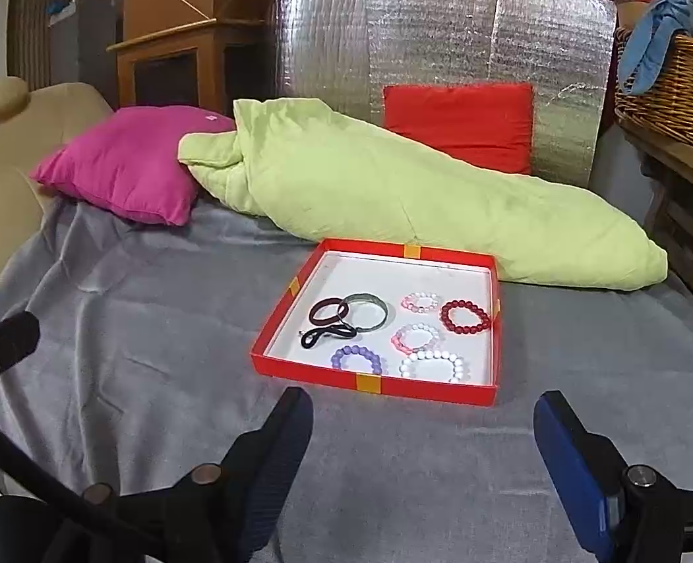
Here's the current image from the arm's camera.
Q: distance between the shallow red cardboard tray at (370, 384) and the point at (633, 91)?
692 millimetres
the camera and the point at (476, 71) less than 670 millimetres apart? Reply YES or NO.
NO
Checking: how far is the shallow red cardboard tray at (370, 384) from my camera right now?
407 millimetres
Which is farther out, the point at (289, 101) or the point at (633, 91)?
the point at (289, 101)
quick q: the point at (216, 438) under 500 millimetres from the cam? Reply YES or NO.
YES
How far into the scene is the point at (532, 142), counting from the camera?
1016 millimetres
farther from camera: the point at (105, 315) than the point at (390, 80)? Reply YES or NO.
NO
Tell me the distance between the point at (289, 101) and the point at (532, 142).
695 millimetres
